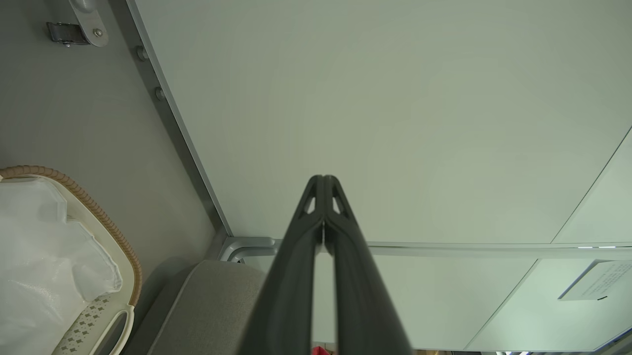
dist point (391, 234) to the basket at (98, 217) (cm) ... 78.6
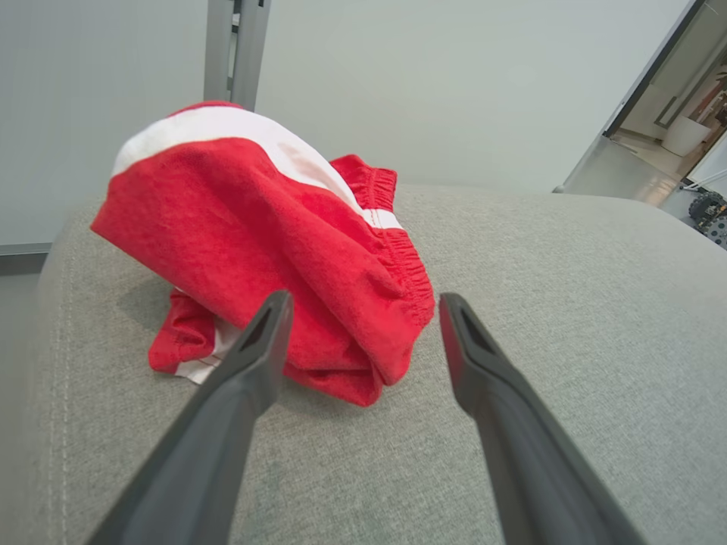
dist the grey seat at (587, 341) to point (52, 129) (cm) ... 67.9
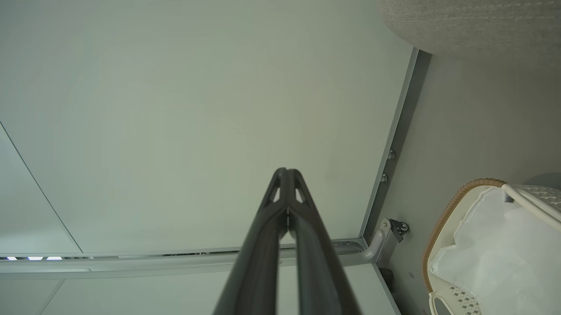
dist the basket at (451, 210) to point (508, 41) (cm) ... 33.9
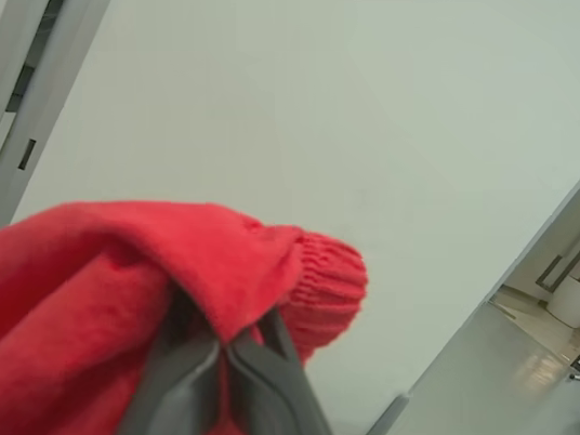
dist point (122, 71) to point (57, 109) (cm) ... 7.9
